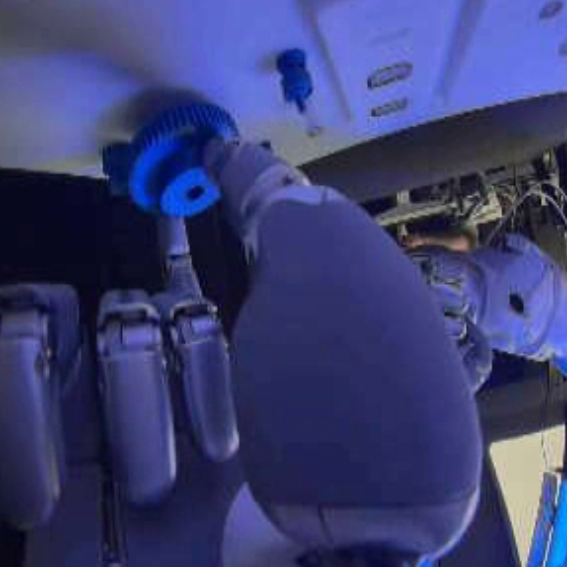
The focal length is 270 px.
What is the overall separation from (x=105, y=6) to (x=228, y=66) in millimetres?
56

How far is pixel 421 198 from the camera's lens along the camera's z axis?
4.669 ft

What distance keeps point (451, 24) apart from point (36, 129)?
0.190 m

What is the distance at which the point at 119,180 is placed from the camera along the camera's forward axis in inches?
4.81

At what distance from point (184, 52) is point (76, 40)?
4.1 centimetres

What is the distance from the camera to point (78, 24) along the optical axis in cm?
4.9

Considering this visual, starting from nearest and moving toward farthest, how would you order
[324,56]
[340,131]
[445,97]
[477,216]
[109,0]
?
[109,0] → [324,56] → [445,97] → [340,131] → [477,216]

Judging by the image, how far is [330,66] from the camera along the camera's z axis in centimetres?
10.2

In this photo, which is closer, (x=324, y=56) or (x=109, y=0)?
(x=109, y=0)

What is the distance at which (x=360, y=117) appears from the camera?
154 millimetres

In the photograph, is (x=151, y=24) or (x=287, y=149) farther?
(x=287, y=149)

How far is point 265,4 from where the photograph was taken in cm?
7.0

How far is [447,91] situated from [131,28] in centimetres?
17.7

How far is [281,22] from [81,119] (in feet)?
0.313

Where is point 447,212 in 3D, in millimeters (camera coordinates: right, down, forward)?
(948, -308, 1365)

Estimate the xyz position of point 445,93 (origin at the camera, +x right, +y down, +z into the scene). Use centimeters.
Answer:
(10.9, -9.6, 14.1)

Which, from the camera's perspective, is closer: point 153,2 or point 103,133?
point 153,2

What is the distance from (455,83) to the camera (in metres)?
0.128

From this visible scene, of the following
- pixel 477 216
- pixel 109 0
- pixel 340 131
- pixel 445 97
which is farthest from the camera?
pixel 477 216

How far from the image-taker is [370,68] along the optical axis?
0.105m

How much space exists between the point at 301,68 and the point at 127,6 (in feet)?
0.235

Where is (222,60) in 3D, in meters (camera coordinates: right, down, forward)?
(-0.023, -0.073, 0.091)

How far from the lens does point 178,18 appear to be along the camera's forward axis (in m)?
0.065
